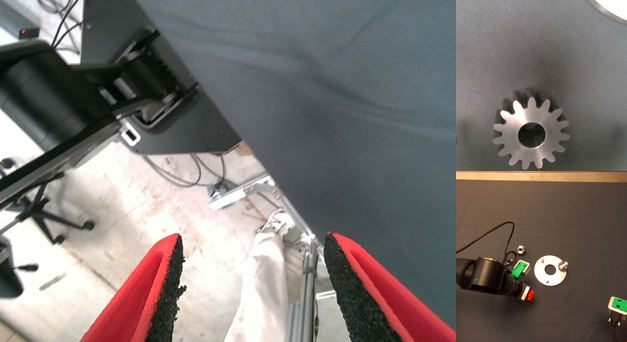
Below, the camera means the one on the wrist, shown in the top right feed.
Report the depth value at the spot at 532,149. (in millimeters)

95 mm, roughly.

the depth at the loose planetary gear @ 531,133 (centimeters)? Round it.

The camera is 10 cm from the loose planetary gear @ 531,133.

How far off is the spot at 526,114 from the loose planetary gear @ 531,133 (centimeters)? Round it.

approx 2 cm

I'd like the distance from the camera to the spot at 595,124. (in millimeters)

The depth is 125 mm.

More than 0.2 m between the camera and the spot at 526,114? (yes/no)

no

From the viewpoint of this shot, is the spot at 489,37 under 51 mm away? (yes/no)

no

